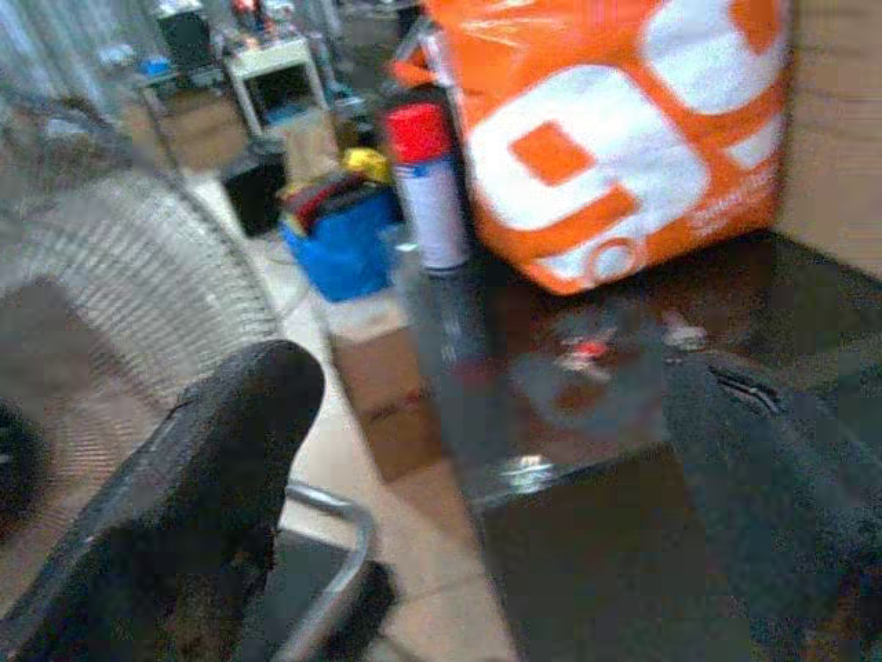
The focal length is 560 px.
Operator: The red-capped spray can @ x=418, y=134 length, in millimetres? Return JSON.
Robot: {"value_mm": 200}
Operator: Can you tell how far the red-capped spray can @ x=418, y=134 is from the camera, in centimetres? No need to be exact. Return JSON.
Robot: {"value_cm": 61}
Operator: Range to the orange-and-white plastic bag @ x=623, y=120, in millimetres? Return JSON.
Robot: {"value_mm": 508}
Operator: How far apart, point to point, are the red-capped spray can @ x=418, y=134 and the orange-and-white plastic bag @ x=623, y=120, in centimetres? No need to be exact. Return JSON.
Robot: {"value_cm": 22}
